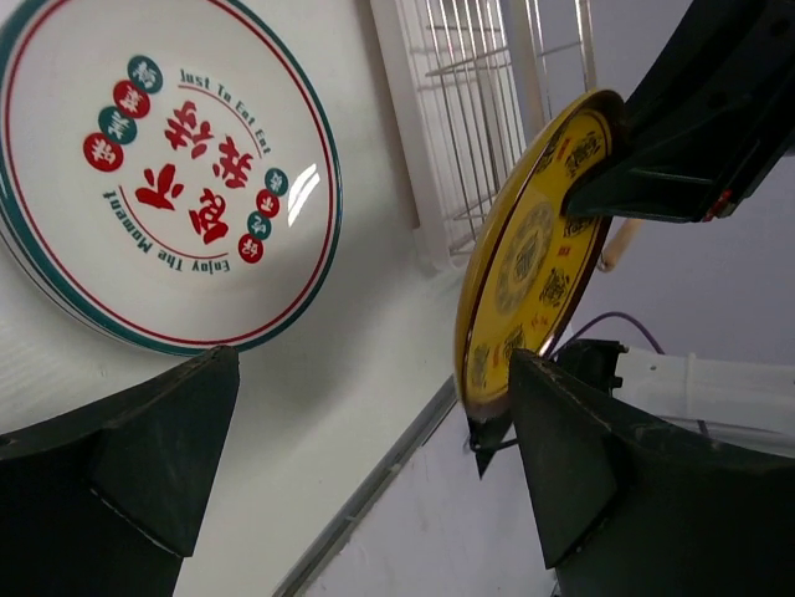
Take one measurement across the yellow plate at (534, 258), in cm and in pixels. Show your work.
True span ~ 14.9 cm
Edges: (466, 407), (609, 91)
Span in pixels = sqrt((609 - 466)**2 + (407 - 91)**2) = 347 px
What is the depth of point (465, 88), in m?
0.548
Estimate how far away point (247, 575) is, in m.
0.327
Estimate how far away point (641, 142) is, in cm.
23.8
